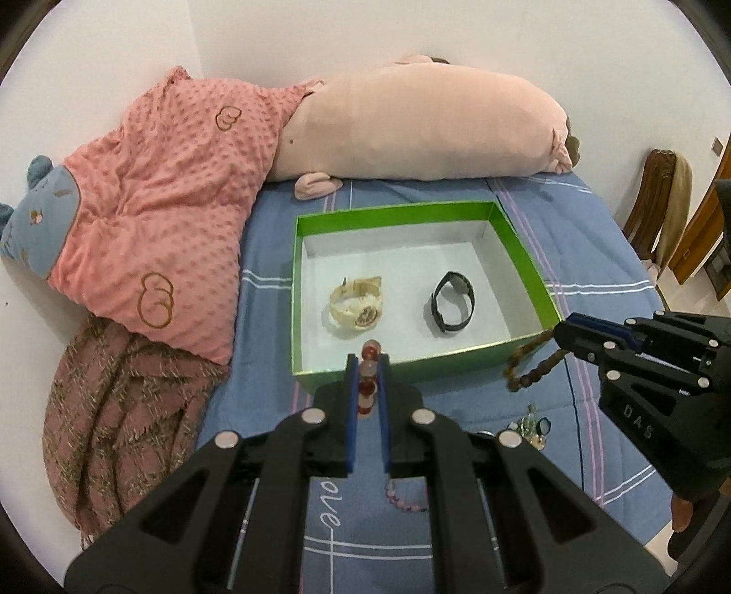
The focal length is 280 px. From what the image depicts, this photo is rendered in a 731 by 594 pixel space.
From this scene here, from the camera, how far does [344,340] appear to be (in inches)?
12.73

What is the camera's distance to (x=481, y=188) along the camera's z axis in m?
0.493

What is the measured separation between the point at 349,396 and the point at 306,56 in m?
0.702

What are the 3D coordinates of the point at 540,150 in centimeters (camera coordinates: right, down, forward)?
(34.2, -27.7, 42.3)

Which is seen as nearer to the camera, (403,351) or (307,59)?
(403,351)

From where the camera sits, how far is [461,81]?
0.392 m

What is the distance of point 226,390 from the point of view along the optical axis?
28.6 cm

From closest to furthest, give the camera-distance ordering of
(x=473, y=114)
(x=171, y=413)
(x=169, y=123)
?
1. (x=171, y=413)
2. (x=169, y=123)
3. (x=473, y=114)

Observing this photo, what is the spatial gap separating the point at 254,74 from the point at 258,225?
42.3 centimetres

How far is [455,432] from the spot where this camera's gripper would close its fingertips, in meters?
0.066

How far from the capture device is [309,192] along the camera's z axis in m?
0.460

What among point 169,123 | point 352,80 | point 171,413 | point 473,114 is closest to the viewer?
point 171,413

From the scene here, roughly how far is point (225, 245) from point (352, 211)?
0.180 metres

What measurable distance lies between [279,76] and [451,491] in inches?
29.61

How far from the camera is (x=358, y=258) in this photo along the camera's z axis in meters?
0.393

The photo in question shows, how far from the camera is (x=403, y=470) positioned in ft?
0.218

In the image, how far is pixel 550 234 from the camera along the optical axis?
42.0 centimetres

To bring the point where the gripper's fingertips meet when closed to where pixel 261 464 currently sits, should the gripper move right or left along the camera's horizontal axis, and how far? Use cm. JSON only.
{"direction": "left", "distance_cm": 2.9}

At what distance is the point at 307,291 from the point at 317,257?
6.0cm

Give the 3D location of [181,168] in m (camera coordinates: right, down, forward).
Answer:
(-0.267, -0.178, 0.313)

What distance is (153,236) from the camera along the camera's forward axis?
255 millimetres

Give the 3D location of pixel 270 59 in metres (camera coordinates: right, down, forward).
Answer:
(-0.223, -0.546, 0.462)

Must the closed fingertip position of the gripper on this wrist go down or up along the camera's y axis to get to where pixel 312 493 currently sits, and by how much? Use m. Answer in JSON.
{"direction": "down", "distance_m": 0.168}

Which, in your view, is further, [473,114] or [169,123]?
[473,114]

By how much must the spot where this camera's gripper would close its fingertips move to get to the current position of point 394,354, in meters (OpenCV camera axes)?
(0.032, 0.036, 0.180)

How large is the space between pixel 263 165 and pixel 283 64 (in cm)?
32.1

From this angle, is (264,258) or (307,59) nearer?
(264,258)
